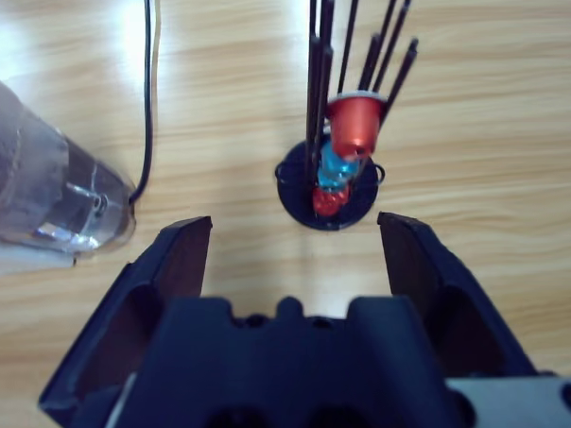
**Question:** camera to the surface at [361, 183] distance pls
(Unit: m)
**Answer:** Approximately 0.306 m.

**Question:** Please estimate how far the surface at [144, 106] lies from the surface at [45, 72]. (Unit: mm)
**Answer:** Looks like 152 mm.

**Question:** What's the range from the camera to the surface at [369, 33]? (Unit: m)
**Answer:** It's about 0.362 m away.

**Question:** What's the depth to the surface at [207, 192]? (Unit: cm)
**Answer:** Approximately 31.8 cm.

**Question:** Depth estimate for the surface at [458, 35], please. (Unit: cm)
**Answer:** I'd say 35.7 cm.

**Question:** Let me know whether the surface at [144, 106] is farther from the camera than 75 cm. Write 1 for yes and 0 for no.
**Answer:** 0

